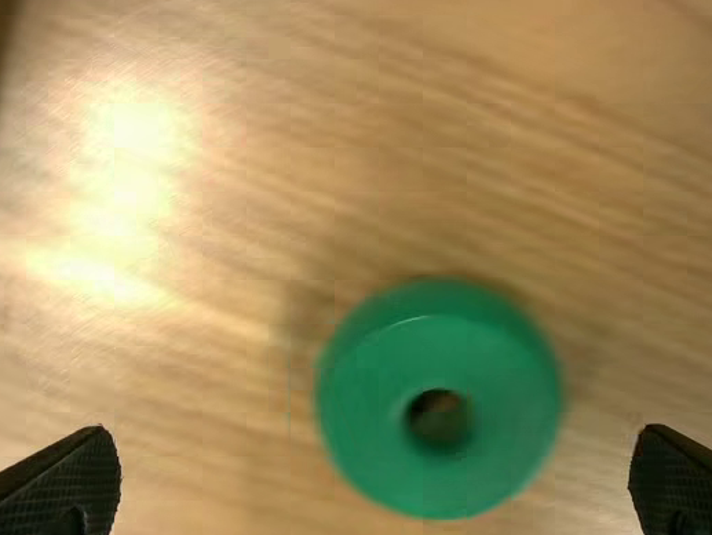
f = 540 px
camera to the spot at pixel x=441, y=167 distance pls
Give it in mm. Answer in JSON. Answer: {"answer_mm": 123}
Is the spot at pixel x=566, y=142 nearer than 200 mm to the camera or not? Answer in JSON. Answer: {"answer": true}
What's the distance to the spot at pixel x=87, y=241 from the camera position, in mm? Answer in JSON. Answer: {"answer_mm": 133}
